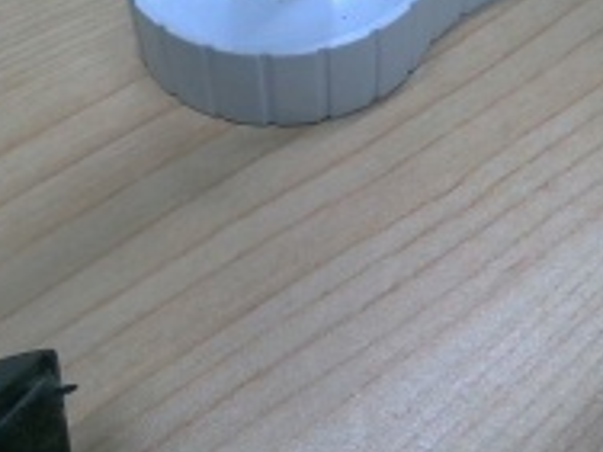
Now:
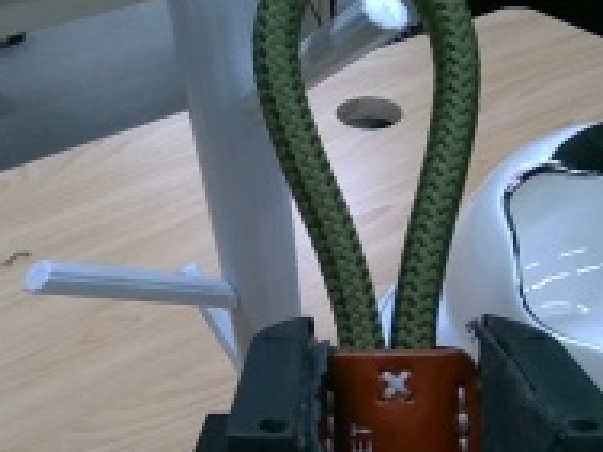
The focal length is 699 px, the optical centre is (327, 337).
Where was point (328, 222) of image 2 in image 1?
moved
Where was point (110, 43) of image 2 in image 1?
out of view
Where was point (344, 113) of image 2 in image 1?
out of view
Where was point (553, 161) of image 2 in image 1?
out of view
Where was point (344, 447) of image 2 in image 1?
moved
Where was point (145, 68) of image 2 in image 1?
out of view
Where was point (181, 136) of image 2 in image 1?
out of view
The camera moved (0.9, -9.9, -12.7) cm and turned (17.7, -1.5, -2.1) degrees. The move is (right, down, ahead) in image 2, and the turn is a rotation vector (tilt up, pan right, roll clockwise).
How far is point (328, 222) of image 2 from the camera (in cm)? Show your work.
In image 1: it moved, so can't triangulate
Depth: about 9.8 cm
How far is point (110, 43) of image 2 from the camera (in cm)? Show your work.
In image 1: out of view, so can't triangulate
Depth: about 207.7 cm
